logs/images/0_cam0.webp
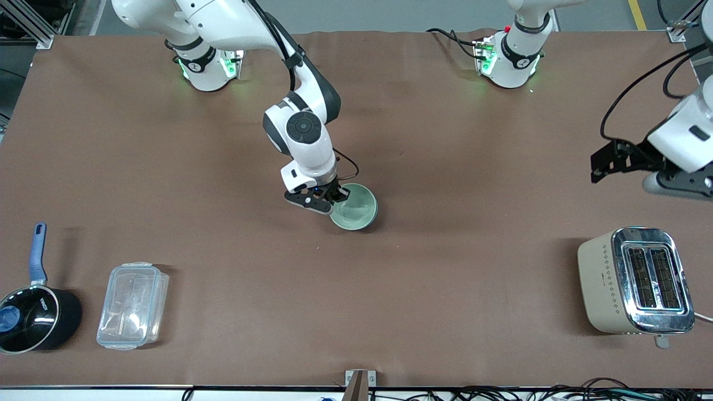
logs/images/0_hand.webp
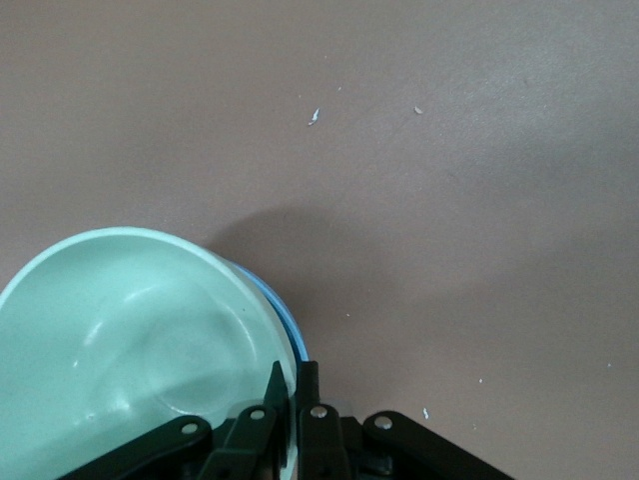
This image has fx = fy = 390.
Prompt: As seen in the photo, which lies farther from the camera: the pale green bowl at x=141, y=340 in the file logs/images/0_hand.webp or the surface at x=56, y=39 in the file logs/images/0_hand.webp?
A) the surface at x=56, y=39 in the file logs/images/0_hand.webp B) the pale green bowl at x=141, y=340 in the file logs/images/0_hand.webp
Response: A

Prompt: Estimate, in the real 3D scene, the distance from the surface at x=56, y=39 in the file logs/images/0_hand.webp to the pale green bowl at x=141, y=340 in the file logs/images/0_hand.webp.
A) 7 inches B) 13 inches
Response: A

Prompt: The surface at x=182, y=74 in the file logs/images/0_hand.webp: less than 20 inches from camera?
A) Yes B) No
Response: A

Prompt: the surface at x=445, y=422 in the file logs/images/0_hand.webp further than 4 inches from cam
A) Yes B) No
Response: A

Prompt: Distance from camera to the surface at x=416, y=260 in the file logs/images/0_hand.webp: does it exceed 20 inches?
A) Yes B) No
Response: B

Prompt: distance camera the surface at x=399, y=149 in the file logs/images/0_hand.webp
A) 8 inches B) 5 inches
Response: A

